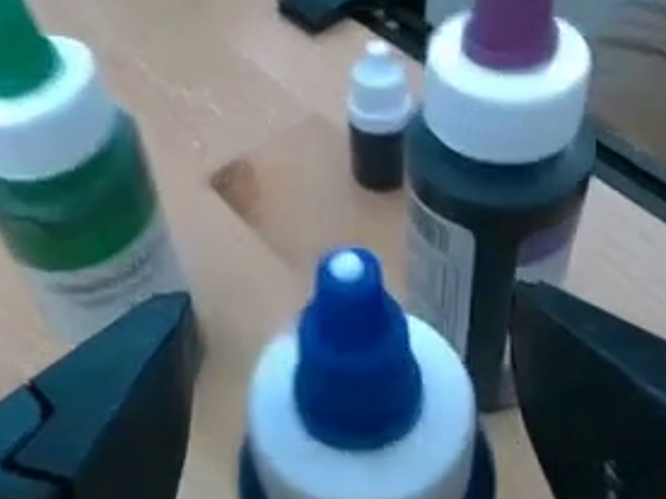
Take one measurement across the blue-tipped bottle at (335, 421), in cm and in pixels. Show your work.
True size ≈ 2.6 cm
Endpoints: (247, 421), (476, 421)
Apparent size = 476 - 247 = 229 px
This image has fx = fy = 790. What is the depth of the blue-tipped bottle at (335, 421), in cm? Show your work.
Distance from the camera = focal length × true size / apparent size = 790 × 2.6 / 229 = 9.0 cm
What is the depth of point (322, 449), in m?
0.09
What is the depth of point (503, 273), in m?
0.15
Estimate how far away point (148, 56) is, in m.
0.31
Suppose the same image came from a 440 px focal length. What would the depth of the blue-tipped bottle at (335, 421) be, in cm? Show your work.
Distance from the camera = focal length × true size / apparent size = 440 × 2.6 / 229 = 5.0 cm
